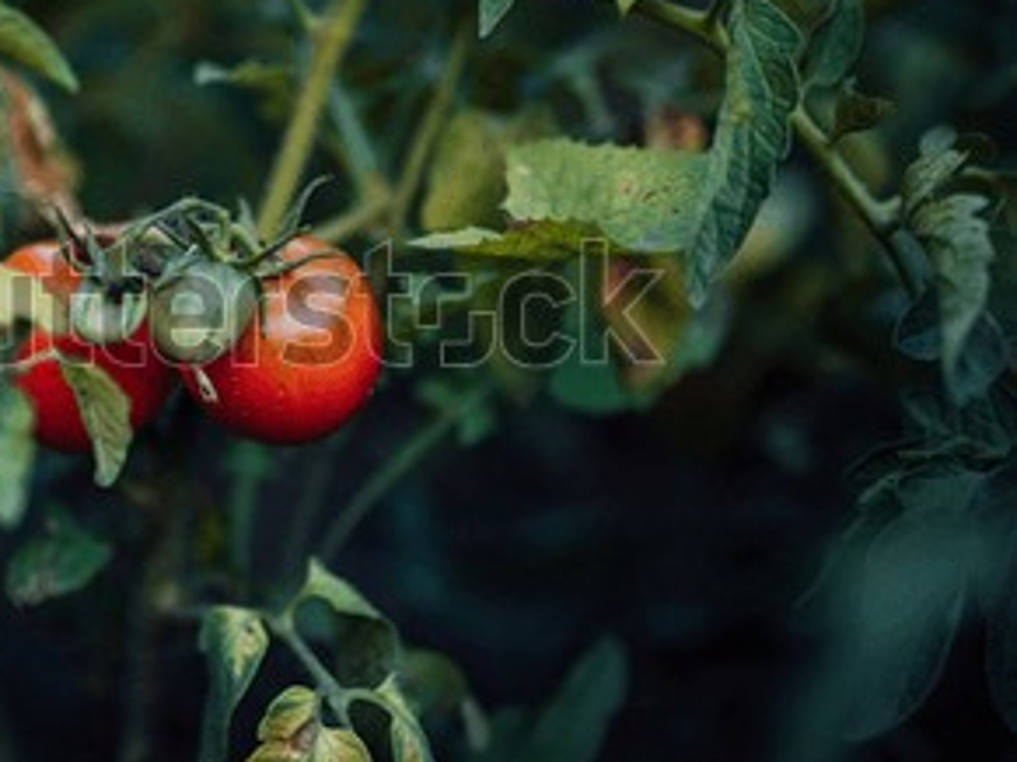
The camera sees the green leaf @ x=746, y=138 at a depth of 74.6 cm.
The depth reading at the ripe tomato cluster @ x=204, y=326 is 75.9 cm.
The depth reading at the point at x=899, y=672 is 76.5 cm.
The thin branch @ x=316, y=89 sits 86.9 cm from the camera.
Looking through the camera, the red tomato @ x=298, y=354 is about 78.0 cm away.
